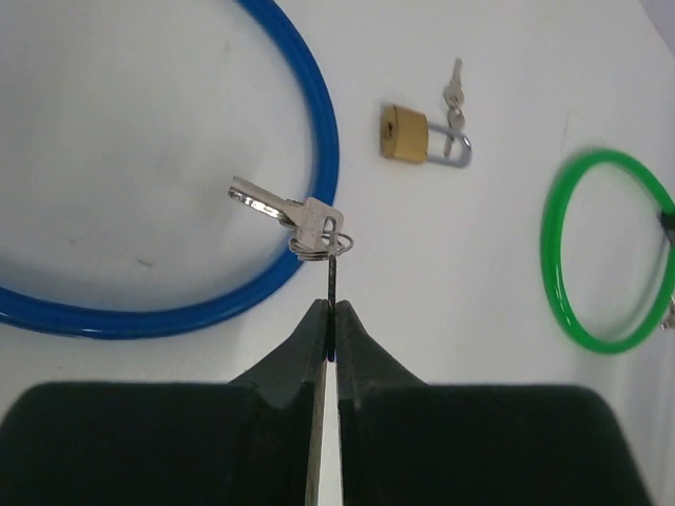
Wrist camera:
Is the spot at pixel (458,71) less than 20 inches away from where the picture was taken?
Yes.
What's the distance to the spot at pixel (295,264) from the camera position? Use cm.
20.2 centimeters.
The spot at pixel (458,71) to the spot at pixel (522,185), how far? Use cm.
9.9 centimeters.
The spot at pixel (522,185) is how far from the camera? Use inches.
12.2 inches.
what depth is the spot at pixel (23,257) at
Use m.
0.152 meters.
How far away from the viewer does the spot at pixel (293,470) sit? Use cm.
6.0 centimeters.
